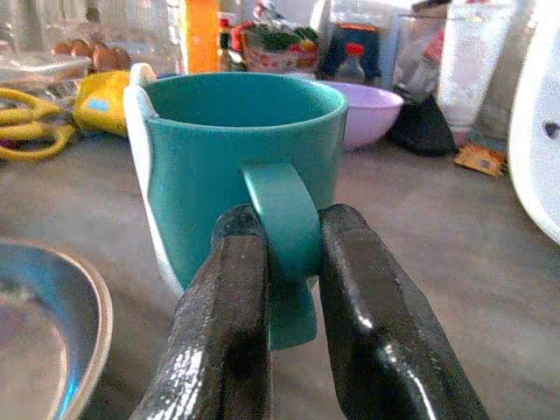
(1) How far away from the viewer does pixel 172,188 sit?
Solution: I'd say 0.115 metres.
(2) farther from camera: pixel 495,160 than pixel 232,45? (yes/no)
Solution: No.
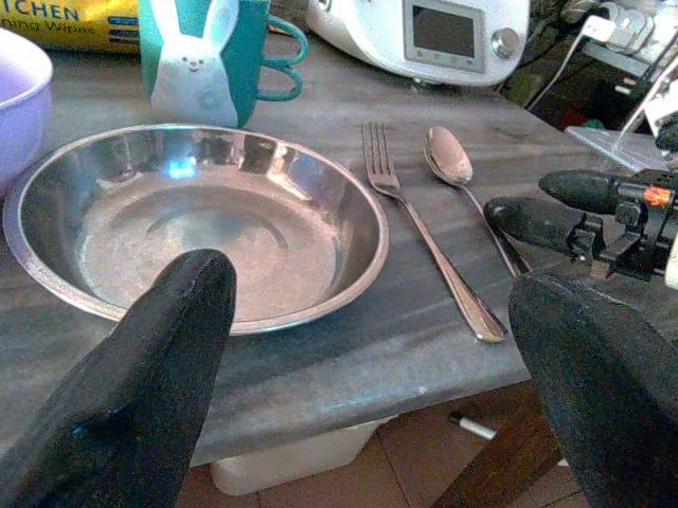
(3) How far away from the viewer does pixel 247,303 sit?
Solution: I'd say 0.190 metres.
(4) farther from camera: pixel 395,320 than pixel 536,342? (yes/no)
Solution: Yes.
